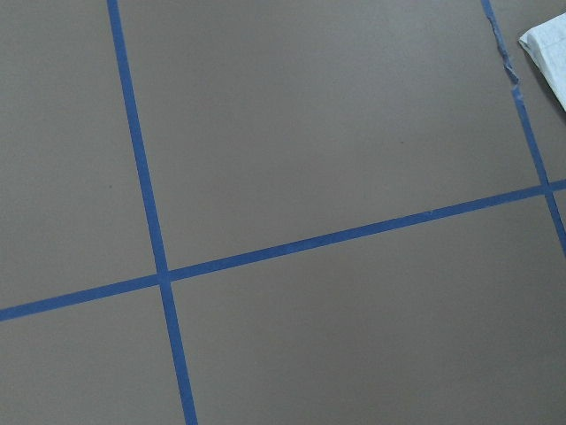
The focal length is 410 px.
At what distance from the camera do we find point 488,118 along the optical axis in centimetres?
44.2

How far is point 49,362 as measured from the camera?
1.172 feet

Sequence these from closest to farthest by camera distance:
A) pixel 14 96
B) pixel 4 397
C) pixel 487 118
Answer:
1. pixel 4 397
2. pixel 14 96
3. pixel 487 118

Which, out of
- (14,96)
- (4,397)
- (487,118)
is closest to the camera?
(4,397)

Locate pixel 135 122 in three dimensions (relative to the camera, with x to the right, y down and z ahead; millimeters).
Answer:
(-143, -90, 399)

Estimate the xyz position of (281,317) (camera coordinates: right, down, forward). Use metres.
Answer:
(-0.002, 0.096, 0.385)

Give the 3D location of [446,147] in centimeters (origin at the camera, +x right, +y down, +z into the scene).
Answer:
(17.0, -7.1, 43.1)

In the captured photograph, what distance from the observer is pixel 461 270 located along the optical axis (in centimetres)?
41.2

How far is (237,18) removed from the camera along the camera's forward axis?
428mm

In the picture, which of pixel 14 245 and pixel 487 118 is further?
pixel 487 118

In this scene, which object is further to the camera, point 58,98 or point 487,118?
point 487,118

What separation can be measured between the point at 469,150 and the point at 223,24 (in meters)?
0.288

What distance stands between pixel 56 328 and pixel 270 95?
295mm

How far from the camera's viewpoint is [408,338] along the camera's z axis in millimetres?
395

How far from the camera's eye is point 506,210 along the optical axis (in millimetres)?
427

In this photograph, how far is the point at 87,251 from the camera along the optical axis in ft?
1.231

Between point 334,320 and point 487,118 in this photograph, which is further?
point 487,118

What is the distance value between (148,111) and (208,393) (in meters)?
0.271

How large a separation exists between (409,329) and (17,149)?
0.408m

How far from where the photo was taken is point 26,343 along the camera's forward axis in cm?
35.8

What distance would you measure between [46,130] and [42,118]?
0.013 m

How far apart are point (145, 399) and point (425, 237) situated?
0.994 feet

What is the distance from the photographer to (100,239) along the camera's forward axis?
0.378 m
